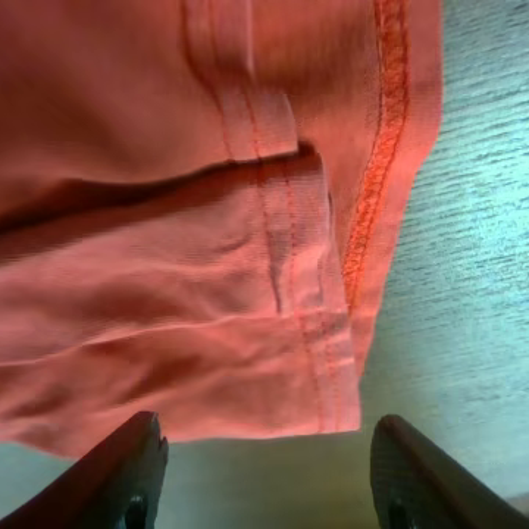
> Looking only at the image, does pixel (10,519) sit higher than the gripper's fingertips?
No.
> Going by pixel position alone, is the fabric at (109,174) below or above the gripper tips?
The fabric at (109,174) appears above the gripper tips in the 2D image.
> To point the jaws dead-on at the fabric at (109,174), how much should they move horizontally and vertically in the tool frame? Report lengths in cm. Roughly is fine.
You'd move 4 cm left and 4 cm up.
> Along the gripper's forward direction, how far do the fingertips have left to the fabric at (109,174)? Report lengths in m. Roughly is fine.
0.05 m from the fingertips.
